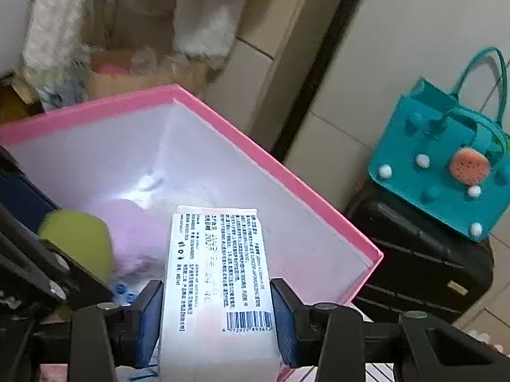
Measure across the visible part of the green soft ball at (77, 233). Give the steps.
Actual span ≈ 3.9 cm
Edge pixels: (49, 214), (113, 259)
Apparent span = sqrt((113 - 49)^2 + (259 - 214)^2) = 78 px
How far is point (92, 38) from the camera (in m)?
1.269
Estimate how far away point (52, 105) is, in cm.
114.6
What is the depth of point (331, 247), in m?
0.270
